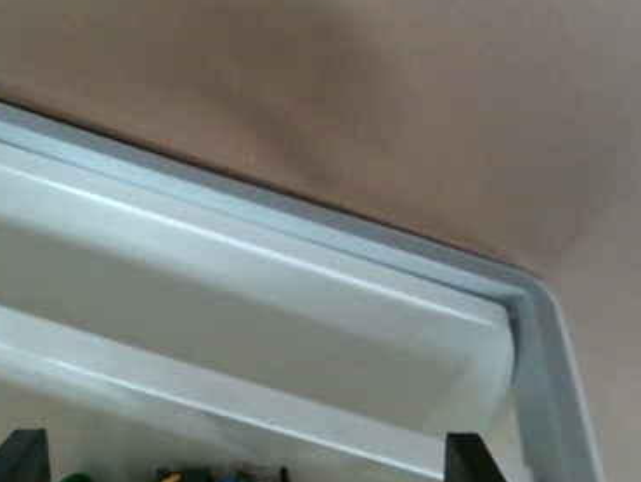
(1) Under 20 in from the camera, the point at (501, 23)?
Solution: Yes.
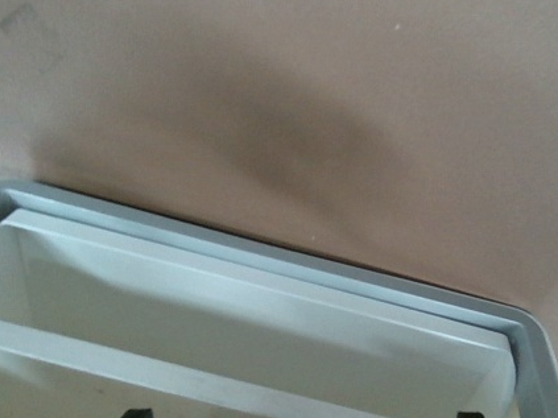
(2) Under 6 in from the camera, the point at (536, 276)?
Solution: No.
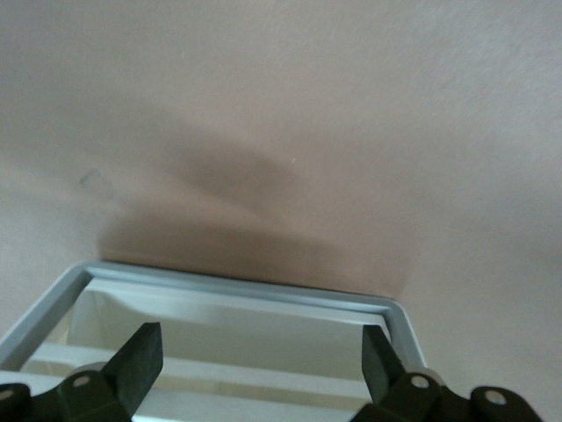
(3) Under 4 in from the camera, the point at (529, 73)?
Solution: No.
